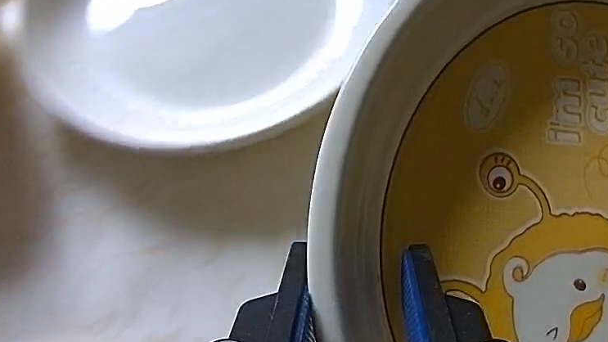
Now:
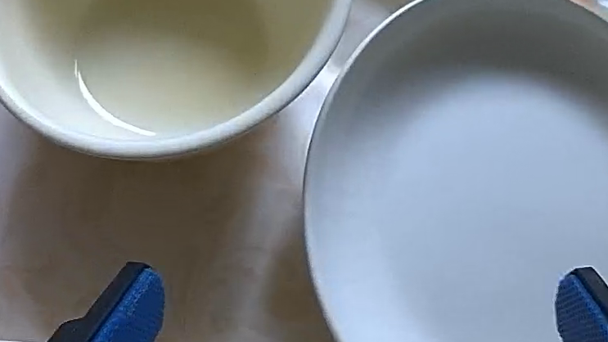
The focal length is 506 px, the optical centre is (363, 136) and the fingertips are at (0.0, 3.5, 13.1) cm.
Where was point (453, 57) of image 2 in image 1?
out of view
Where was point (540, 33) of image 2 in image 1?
out of view
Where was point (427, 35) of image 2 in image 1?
out of view
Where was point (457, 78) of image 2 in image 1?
out of view
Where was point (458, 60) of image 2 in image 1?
out of view
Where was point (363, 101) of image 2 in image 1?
[49, 15]
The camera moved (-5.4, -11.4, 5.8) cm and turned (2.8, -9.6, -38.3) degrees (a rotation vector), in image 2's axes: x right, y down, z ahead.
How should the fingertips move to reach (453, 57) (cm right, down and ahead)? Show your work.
Match in image 1: out of view, so can't triangulate
Estimated depth ≈ 20.1 cm
Right of the camera = (x − centre x) × depth / focal length = (453 − 363) × 20.1 / 506 = 3.6 cm
Down from the camera = (y − centre y) × depth / focal length = (57 − 136) × 20.1 / 506 = -3.1 cm
From the fingertips = (right, down, depth) − fingertips = (3.6, -3.1, 20.1) − (0.0, 3.5, 13.1) = (3.6, -6.6, 7.0) cm
Between the fingers? no
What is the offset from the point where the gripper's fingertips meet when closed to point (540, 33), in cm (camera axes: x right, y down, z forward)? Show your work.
Match in image 1: out of view, so can't triangulate
Estimated depth ≈ 20.9 cm
Right of the camera ≈ 7.8 cm
Down from the camera ≈ -4.5 cm
From the fingertips = (right, down, depth) − fingertips = (7.8, -4.5, 20.9) − (0.0, 3.5, 13.1) = (7.8, -8.0, 7.8) cm
Between the fingers? no
